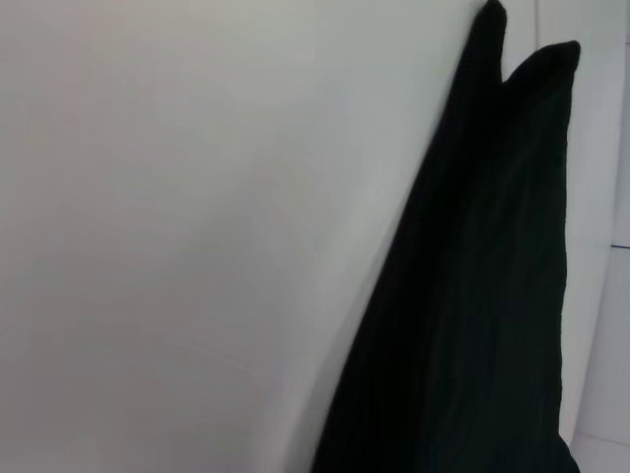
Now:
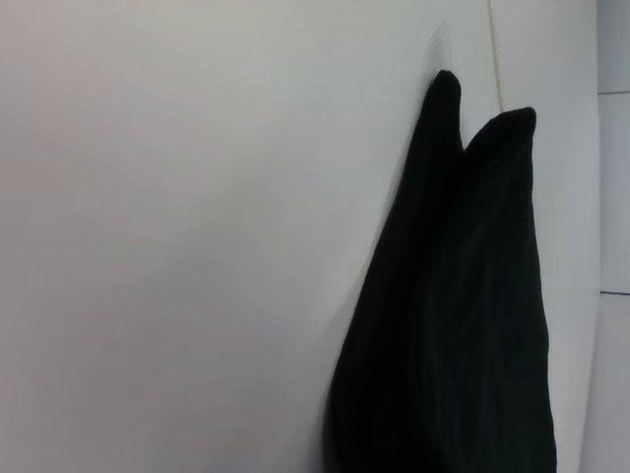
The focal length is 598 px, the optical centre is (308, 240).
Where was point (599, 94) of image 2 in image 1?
[627, 44]
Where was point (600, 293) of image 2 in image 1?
[611, 247]
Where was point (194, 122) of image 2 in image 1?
[271, 29]
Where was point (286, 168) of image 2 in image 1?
[346, 86]
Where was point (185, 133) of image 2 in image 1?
[263, 39]
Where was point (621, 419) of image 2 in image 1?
[622, 370]
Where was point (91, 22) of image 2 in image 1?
out of view
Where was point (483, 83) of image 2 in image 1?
[524, 19]
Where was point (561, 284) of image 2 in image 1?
[577, 233]
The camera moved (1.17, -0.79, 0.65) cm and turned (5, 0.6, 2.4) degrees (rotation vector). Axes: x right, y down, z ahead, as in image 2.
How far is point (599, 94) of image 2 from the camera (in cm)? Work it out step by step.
In image 1: (627, 44)
Lens distortion: small
Without the rotation = (627, 44) rotated by (-5, -0.6, -2.4) degrees = (604, 89)
Shift in x = 604 - 599 = 5 px, too small to triangulate
Depth by eye: about 92.7 cm
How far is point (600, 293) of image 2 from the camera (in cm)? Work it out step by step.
In image 1: (611, 247)
Lens distortion: small
Without the rotation = (611, 247) rotated by (-5, -0.6, -2.4) degrees = (605, 287)
Shift in y = 287 - 293 = -6 px, too small to triangulate
Depth by eye: about 110.5 cm
